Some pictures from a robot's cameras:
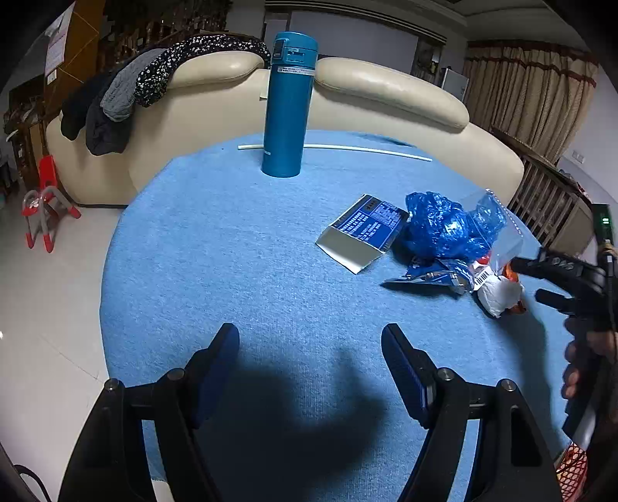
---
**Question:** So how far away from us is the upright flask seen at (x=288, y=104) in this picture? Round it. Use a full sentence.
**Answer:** Along the camera's viewing axis, the upright flask seen at (x=288, y=104) is 27 cm out.

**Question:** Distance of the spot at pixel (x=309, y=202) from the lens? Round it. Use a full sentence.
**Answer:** From where the picture was taken, the spot at pixel (x=309, y=202) is about 30 cm away.

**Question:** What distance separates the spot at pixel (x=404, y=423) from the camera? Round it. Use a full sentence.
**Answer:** Looking through the camera, the spot at pixel (x=404, y=423) is about 13 cm away.

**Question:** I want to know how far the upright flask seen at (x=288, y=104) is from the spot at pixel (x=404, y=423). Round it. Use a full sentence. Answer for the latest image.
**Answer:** The distance from the upright flask seen at (x=288, y=104) to the spot at pixel (x=404, y=423) is 37 cm.

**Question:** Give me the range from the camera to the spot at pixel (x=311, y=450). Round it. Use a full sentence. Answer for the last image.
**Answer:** The spot at pixel (x=311, y=450) is at a depth of 11 cm.

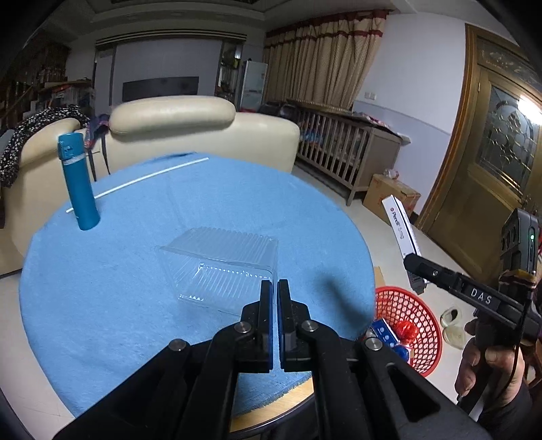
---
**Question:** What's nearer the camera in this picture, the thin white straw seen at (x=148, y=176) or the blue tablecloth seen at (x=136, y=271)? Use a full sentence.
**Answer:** Of the thin white straw seen at (x=148, y=176) and the blue tablecloth seen at (x=136, y=271), the lower depth value goes to the blue tablecloth.

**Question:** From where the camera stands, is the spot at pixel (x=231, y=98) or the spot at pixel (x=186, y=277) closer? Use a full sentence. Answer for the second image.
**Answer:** From the camera's viewpoint, the closer of the spot at pixel (x=231, y=98) and the spot at pixel (x=186, y=277) is the spot at pixel (x=186, y=277).

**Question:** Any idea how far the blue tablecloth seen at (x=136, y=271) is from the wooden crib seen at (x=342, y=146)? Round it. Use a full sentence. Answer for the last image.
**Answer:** Going straight from the blue tablecloth seen at (x=136, y=271) to the wooden crib seen at (x=342, y=146) covers 213 cm.

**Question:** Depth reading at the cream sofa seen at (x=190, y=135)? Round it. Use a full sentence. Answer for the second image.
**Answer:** From the lens, the cream sofa seen at (x=190, y=135) is about 72 cm away.

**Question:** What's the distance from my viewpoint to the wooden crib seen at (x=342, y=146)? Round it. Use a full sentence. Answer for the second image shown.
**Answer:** The depth of the wooden crib seen at (x=342, y=146) is 193 cm.

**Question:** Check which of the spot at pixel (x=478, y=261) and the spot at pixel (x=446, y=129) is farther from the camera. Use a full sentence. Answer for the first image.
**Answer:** Comparing the spot at pixel (x=478, y=261) with the spot at pixel (x=446, y=129), the object at greater depth is the spot at pixel (x=446, y=129).

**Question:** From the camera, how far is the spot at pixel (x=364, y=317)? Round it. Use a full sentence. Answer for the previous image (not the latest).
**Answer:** As far as I can tell, the spot at pixel (x=364, y=317) is 19 cm from the camera.

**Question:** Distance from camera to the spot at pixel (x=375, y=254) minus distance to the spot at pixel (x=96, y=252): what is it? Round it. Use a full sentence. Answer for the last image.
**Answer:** From the camera, the spot at pixel (x=375, y=254) is more distant than the spot at pixel (x=96, y=252) by 115 cm.

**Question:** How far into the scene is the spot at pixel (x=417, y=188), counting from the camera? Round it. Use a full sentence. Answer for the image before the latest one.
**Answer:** The distance between the camera and the spot at pixel (x=417, y=188) comes out to 41 cm.

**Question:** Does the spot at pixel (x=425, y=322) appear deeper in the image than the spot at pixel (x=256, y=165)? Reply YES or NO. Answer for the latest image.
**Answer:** NO

